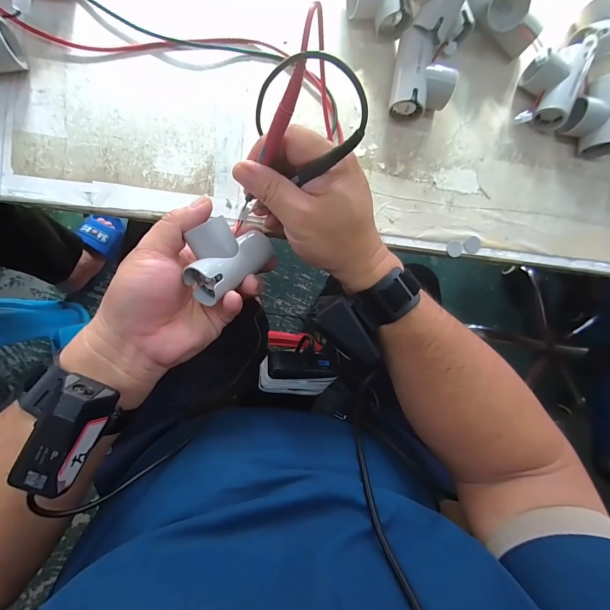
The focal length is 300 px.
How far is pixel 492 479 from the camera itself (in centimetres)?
23.8

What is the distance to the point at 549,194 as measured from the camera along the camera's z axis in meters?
0.34

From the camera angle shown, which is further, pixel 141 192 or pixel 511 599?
pixel 141 192

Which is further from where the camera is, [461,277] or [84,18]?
[461,277]

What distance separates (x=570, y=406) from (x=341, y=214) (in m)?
1.39

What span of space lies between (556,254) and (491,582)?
0.33m

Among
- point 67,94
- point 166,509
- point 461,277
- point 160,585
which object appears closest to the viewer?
point 160,585

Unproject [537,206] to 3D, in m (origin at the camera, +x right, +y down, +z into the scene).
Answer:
(0.264, -0.112, 0.339)

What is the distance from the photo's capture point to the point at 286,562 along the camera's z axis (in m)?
0.18

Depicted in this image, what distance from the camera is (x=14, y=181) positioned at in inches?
9.96

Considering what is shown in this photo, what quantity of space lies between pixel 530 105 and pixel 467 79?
76 millimetres

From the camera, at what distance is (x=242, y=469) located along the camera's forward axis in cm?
23.1

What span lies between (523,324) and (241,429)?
1232 mm

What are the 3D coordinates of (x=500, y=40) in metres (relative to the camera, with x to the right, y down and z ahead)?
(0.208, -0.283, 0.319)

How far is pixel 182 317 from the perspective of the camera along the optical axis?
236mm

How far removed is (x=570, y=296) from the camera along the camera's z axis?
3.947 ft

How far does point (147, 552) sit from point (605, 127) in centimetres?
55.2

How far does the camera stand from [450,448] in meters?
0.26

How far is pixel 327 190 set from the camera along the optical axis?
0.21 m

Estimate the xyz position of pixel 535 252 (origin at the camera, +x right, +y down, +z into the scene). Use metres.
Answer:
(0.262, -0.060, 0.340)

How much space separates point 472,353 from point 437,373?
0.03m

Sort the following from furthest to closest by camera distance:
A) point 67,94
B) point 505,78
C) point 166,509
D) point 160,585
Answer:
1. point 505,78
2. point 67,94
3. point 166,509
4. point 160,585
